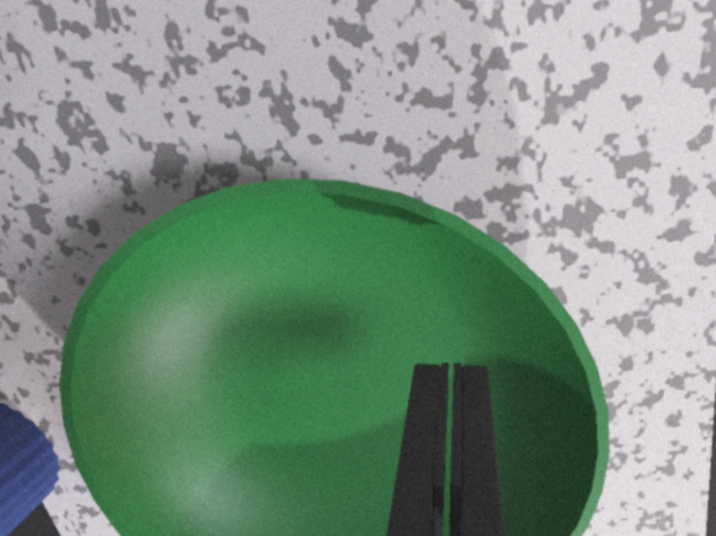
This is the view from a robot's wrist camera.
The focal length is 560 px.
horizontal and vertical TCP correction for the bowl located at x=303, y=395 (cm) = left 4.7, down 2.6
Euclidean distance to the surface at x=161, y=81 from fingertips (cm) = 11.0
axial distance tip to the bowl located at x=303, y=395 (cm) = 4.1
